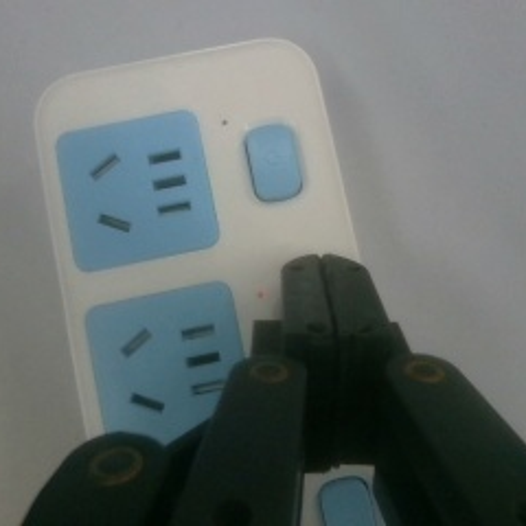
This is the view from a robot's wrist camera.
Input: depth of the end switch near (x=275, y=163)
A) 11.2 centimeters
B) 6.9 centimeters
Output: A
Input: Along whichever side is longest, how long is the end switch near (x=275, y=163)?
A) 1.8 centimeters
B) 3.3 centimeters
Output: A
Input: Edge to edge, how wide is the end switch near (x=275, y=163), in cm?
Output: 1.1 centimeters
Input: I'm wondering how far the end switch near (x=275, y=163) is from the strip near (x=143, y=108).
A) 13.5 centimeters
B) 6.8 centimeters
C) 3.4 centimeters
Output: C
